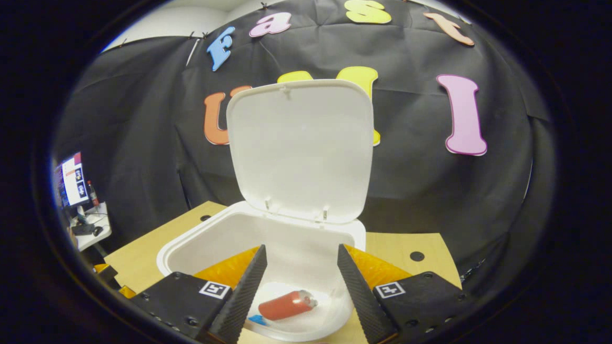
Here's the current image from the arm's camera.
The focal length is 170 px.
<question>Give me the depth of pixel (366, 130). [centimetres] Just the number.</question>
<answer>16.5</answer>
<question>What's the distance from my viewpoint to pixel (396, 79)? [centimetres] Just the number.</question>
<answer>39.9</answer>
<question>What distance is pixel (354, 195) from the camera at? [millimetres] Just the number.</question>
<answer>194</answer>
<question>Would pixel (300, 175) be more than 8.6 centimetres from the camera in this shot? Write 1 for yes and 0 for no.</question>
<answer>1</answer>
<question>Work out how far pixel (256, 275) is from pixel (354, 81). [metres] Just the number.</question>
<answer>0.587</answer>
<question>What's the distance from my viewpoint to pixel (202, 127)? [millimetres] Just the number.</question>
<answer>741</answer>
